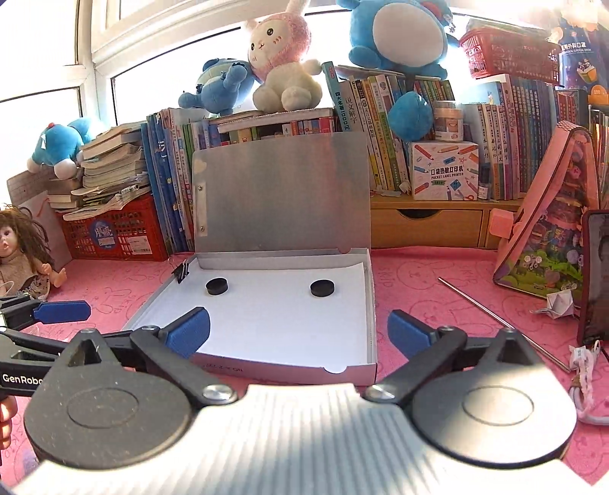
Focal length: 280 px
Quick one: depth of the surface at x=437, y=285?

Roughly 36.8 cm from the viewpoint.

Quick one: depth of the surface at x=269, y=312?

Roughly 35.9 cm from the viewpoint.

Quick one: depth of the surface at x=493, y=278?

Roughly 33.6 cm from the viewpoint.

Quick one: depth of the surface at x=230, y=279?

Roughly 44.1 cm from the viewpoint.

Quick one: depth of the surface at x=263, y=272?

Roughly 44.9 cm from the viewpoint.

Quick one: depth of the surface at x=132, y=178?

Roughly 45.3 cm from the viewpoint.

